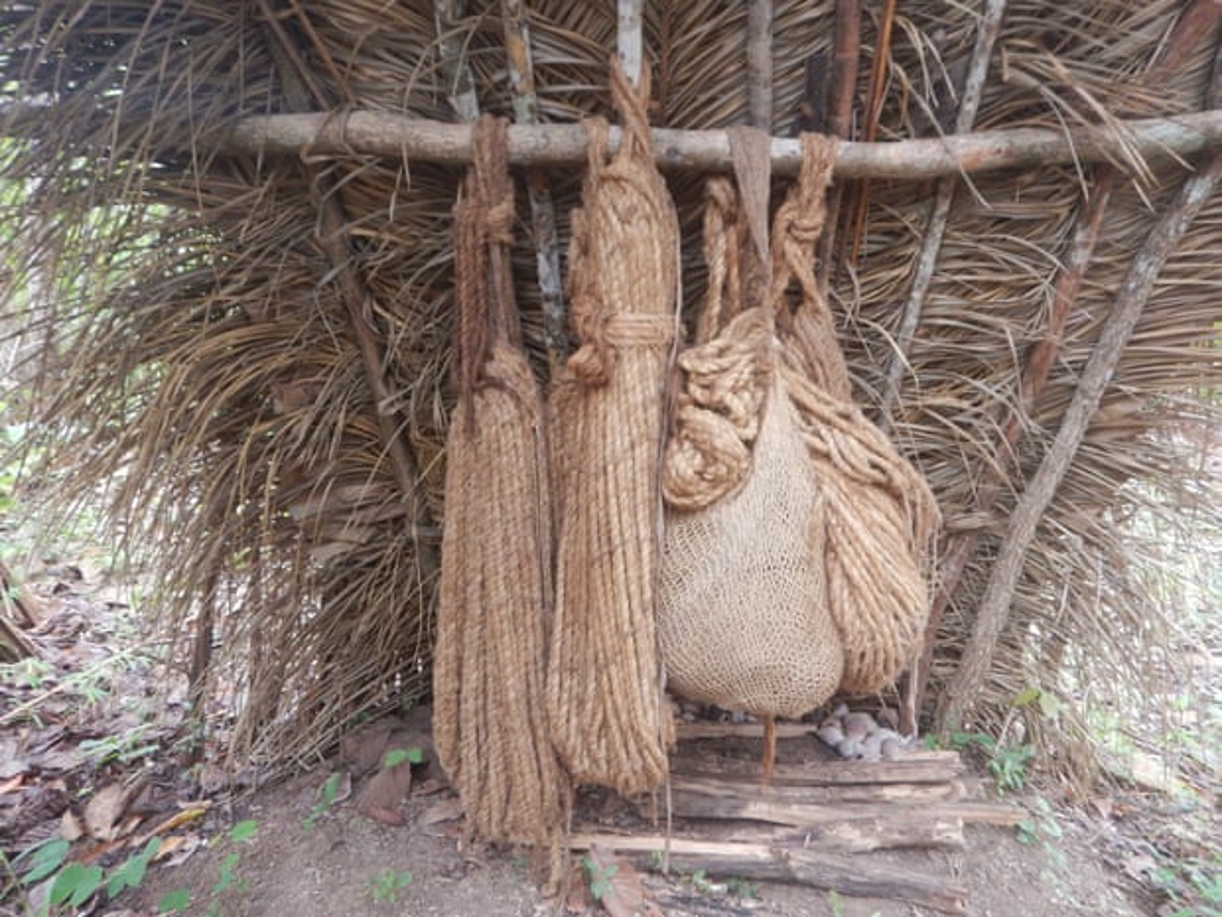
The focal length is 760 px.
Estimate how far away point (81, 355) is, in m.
1.159
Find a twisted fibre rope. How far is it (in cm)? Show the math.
Position in the image: (613, 464)
Endpoints: (602, 783), (613, 62)
Size in the image = √((613 - 602)² + (783 - 62)²) = 721 px
Physical size ≈ 99.7 cm
Depth = focal length · physical size / size in the image = 760 · 99.7 / 721 = 105.1 cm
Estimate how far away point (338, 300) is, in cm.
127.9
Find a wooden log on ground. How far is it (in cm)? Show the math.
Position in the image: (830, 811)
Endpoints: (673, 803), (1023, 815)
Size in the image = √((1023 - 673)² + (815 - 803)²) = 350 px
Physical size ≈ 58.9 cm
Depth = focal length · physical size / size in the image = 760 · 58.9 / 350 = 127.9 cm
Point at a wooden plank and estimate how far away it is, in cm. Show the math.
Position in the image: (797, 801)
Endpoints: (671, 801), (966, 793)
Size in the image = √((966 - 671)² + (801 - 793)²) = 295 px
Physical size ≈ 49.7 cm
Depth = focal length · physical size / size in the image = 760 · 49.7 / 295 = 128.0 cm
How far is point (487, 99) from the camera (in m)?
1.182
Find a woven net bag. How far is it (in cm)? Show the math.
Position in the image: (742, 507)
Endpoints: (722, 180), (753, 712)
Size in the image = √((753 - 722)² + (712 - 180)²) = 533 px
Physical size ≈ 72.9 cm
Depth = focal length · physical size / size in the image = 760 · 72.9 / 533 = 103.9 cm
